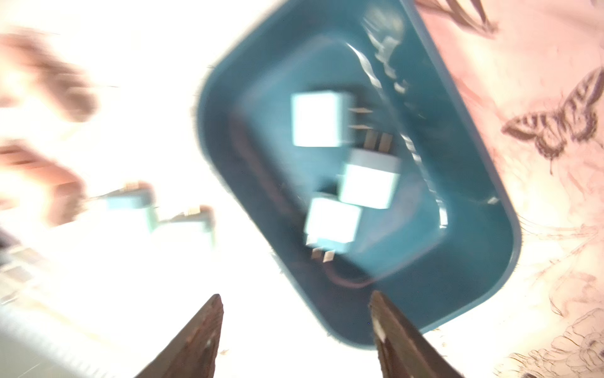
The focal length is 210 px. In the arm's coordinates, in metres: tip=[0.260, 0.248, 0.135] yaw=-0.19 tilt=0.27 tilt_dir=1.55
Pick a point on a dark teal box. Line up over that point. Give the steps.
Dark teal box: pixel (483, 248)
Spot straight below the gripper: (304, 210)
Error right in the image ~ 0.155 m
Error up in the image ~ -0.015 m
Image right, in the arm's axes = (cos(yaw), sin(yaw)) = (cos(-0.19), sin(-0.19)) = (0.982, -0.189)
Image up, in the arm's axes = (-sin(yaw), cos(yaw)) = (0.189, 0.982)
Move = error right * image right + error up * image up = 0.155 * (0.982, -0.189) + (-0.015) * (0.189, 0.982) = (0.149, -0.044) m
Target = tip + move = (0.260, 0.248) + (0.149, -0.044) = (0.409, 0.204) m
Length of the move = sqrt(0.149**2 + (-0.044)**2) = 0.155 m
Already lined up (within 0.02 m)? 0.155 >= 0.02, so no
